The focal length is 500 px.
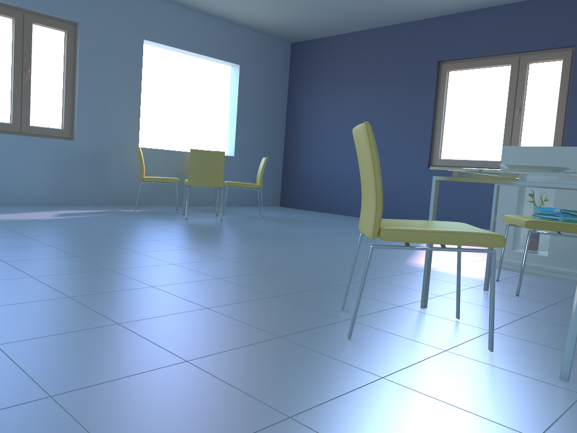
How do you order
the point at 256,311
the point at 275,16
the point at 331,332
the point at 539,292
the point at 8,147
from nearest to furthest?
the point at 331,332 → the point at 256,311 → the point at 539,292 → the point at 8,147 → the point at 275,16

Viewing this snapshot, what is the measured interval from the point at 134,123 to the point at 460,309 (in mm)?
4832

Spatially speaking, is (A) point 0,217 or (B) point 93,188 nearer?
(A) point 0,217

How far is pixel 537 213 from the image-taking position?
103 inches

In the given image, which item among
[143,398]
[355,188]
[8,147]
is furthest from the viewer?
[355,188]

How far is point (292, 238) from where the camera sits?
13.3 ft

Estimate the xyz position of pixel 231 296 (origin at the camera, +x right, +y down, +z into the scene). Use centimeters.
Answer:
(-24, 33, 207)

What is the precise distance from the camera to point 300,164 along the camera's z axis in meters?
7.50

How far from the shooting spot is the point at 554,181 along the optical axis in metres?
3.36

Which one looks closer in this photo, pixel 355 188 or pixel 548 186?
pixel 548 186

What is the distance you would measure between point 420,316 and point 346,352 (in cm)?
59

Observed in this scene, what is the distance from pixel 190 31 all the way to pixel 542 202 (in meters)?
4.85

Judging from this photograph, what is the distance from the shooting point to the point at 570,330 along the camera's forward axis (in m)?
1.39

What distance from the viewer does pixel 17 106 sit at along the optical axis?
507 cm

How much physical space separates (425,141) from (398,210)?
92cm

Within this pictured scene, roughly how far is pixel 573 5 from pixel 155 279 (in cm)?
492

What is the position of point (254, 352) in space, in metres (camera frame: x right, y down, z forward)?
(-0.10, 0.39, 1.45)

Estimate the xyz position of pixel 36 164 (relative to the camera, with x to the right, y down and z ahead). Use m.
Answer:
(-2.62, -0.54, 5.21)

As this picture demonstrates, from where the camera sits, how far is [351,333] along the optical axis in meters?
1.60

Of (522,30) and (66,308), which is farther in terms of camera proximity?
(522,30)

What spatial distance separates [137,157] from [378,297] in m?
4.51

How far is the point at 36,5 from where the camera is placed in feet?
16.5

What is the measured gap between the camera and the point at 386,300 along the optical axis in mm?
2182
